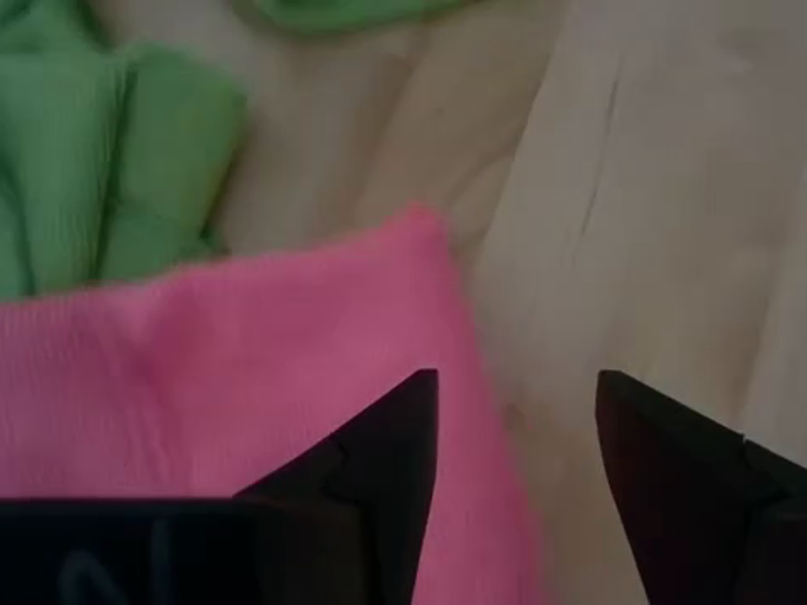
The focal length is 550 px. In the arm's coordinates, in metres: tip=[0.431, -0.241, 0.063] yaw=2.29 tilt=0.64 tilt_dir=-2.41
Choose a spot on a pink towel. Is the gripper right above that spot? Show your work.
Pink towel: pixel (147, 389)
Going straight down, the gripper lands at: (514, 424)
Gap right in the image ~ -0.100 m
Gap up in the image ~ 0.007 m
Image right, in the arm's axes = (cos(yaw), sin(yaw)) = (cos(2.29), sin(2.29)) = (-0.659, 0.752)
Image up, in the arm's axes = (-sin(yaw), cos(yaw)) = (-0.752, -0.659)
Move = gap right * image right + gap up * image up = -0.100 * (-0.659, 0.752) + 0.007 * (-0.752, -0.659) = (0.061, -0.080) m
Goal = tip + move = (0.431, -0.241) + (0.061, -0.080) = (0.492, -0.321) m
Length of the move = sqrt(0.061**2 + (-0.080)**2) = 0.101 m
Lined up (within 0.02 m)? 0.101 >= 0.02, so no
